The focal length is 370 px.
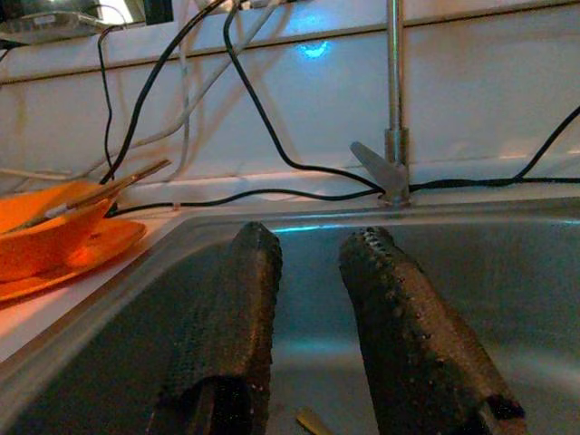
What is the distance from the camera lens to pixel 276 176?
0.494 meters

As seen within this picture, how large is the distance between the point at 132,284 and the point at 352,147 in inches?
10.06

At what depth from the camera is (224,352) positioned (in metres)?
0.059

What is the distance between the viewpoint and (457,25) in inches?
15.80

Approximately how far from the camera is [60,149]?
0.537 m

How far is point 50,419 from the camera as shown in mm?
214

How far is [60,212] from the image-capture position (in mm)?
361

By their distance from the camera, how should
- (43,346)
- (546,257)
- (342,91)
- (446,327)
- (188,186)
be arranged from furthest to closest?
(188,186) > (342,91) > (546,257) > (43,346) > (446,327)

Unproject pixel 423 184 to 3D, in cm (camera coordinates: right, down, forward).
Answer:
(17.5, -3.7, 45.9)

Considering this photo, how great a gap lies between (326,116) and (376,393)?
41.3cm

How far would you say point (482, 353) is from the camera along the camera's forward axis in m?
0.060

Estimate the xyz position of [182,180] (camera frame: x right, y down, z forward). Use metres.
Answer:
(-0.148, -0.047, 0.527)

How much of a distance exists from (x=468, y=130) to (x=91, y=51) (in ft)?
1.581

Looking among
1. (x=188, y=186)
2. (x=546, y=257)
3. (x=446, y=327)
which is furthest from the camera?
(x=188, y=186)

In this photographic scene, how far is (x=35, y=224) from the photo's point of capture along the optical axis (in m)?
0.355

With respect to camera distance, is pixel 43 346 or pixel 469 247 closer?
pixel 43 346

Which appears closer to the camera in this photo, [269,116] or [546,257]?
[546,257]

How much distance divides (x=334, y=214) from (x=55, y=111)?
1.379 feet

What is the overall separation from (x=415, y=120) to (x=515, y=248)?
0.185 m

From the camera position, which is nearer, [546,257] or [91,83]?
[546,257]

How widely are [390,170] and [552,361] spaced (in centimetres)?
26.4

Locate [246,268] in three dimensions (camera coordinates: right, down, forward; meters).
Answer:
(-0.008, 0.011, 0.076)

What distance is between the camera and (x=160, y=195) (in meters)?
0.528
